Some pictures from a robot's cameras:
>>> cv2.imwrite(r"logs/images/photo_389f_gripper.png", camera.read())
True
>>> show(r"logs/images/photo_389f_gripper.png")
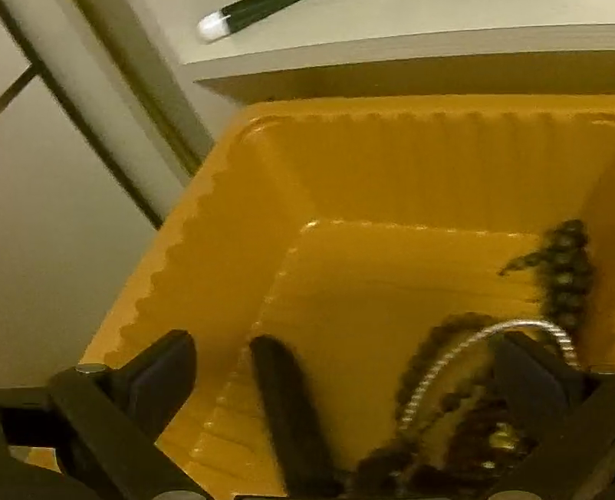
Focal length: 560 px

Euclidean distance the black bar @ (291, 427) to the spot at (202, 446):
5.5 cm
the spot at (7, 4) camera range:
39.9 cm
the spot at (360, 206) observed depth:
29.6 cm
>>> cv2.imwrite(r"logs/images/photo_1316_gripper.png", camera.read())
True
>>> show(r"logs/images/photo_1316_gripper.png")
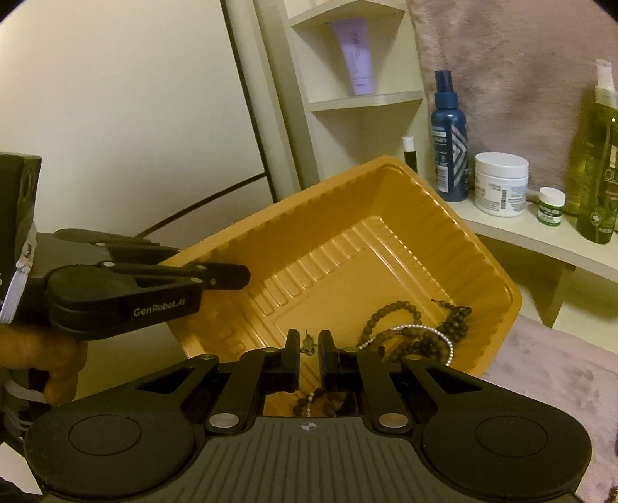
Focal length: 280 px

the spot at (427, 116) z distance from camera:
31.4 cm
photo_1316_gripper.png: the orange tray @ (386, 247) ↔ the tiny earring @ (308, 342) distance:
13.3 cm
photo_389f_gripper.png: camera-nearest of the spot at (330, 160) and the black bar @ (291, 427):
the black bar @ (291, 427)
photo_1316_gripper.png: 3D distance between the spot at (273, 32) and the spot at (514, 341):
59.3 cm
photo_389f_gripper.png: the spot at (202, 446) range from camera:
25.4 cm
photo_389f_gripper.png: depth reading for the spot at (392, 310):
26.1 cm
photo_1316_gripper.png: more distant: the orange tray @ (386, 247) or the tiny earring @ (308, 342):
the orange tray
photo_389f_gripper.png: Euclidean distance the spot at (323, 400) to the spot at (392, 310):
5.2 cm
